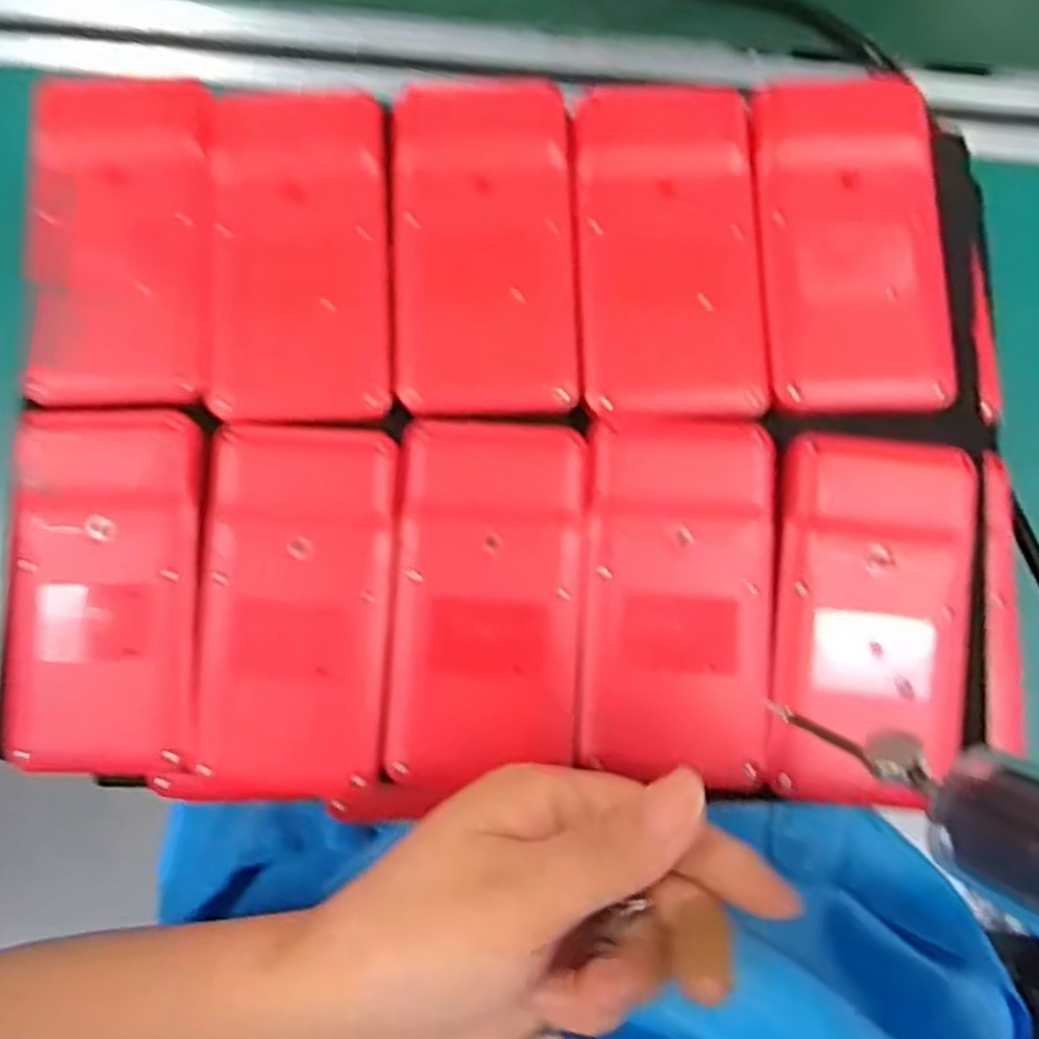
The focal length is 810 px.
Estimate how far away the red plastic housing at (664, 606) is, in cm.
27.1
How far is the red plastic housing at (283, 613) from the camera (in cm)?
27.6
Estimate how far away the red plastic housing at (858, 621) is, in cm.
26.8
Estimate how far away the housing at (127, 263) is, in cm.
28.5
